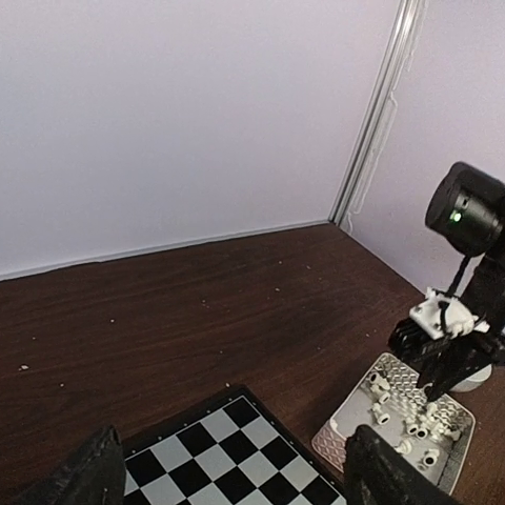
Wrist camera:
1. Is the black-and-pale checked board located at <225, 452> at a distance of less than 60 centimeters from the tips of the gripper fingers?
Yes
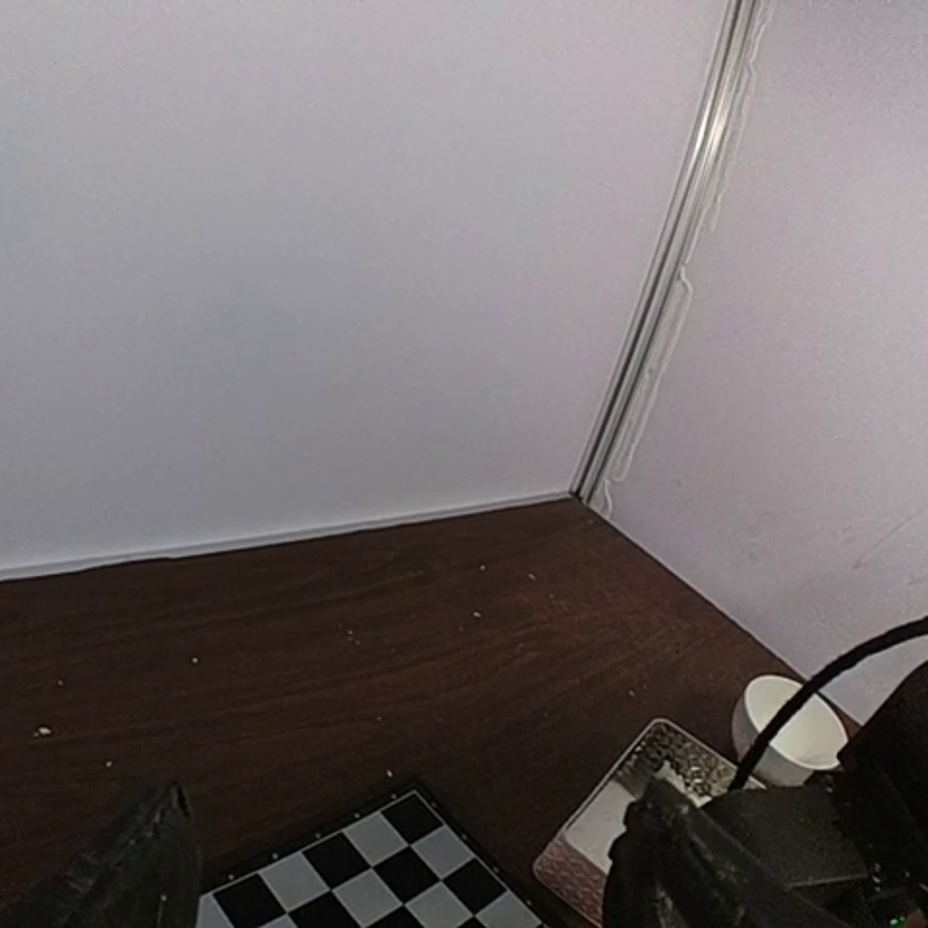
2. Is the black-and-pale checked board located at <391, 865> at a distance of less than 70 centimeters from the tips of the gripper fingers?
Yes
